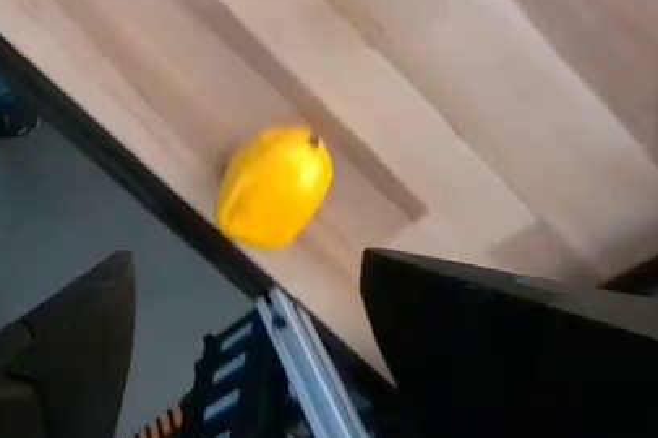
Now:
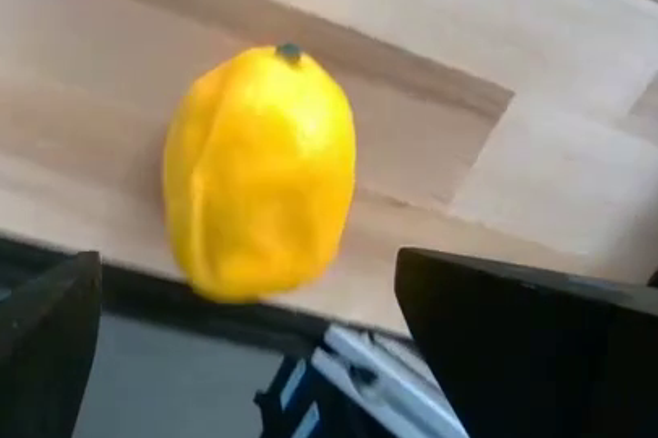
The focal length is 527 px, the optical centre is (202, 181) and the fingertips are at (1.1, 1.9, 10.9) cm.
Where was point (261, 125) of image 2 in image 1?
[283, 168]
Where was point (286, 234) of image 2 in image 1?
[270, 219]
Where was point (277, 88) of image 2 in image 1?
[299, 156]
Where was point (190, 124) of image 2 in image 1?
[253, 150]
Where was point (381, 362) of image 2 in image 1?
[293, 320]
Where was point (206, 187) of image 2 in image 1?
[245, 183]
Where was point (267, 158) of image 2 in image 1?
[278, 182]
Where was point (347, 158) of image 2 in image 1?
[317, 199]
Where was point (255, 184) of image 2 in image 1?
[267, 191]
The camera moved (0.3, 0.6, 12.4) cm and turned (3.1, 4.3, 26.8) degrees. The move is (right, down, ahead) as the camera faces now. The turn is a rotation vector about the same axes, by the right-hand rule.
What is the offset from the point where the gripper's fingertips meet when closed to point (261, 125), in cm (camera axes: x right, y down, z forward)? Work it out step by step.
In image 1: (283, 168)
Lens distortion: too large to triangulate
Depth ≈ 10.9 cm
Right of the camera = (x − centre x) × depth / focal length = (261 − 202) × 10.9 / 527 = 1.2 cm
Down from the camera = (y − centre y) × depth / focal length = (125 − 181) × 10.9 / 527 = -1.2 cm
Offset = (right, down, depth) − fingertips = (1.2, -1.2, 10.9) − (1.1, 1.9, 10.9) = (0.1, -3.1, 0.0) cm
Is that point where the fingertips would close? no
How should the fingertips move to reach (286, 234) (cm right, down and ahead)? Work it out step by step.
In image 1: (270, 219)
Lens distortion: small
With the camera's turn undone = (270, 219) rotated by (-3.1, -4.3, -26.8) degrees = (248, 221)
Shift in x = 248 − 286 = -38 px
Pixels from centre = 248 − 202 = 46 px
Depth = (focal length × move right − pixels from centre × move ahead) / shift = (527 × 0.3 − 46 × 12.4) / (-38) = (158.1 − 570.4) / (-38) = -412.3 / (-38) = 10.8 cm
Right of the camera = (x − centre x) × depth / focal length = (286 − 202) × 10.8 / 527 = 1.7 cm
Down from the camera = (y − centre y) × depth / focal length = (234 − 181) × 10.8 / 527 = 1.1 cm
Offset = (right, down, depth) − fingertips = (1.7, 1.1, 10.8) − (1.1, 1.9, 10.9) = (0.6, -0.8, -0.1) cm
Is that point where the fingertips would close? yes
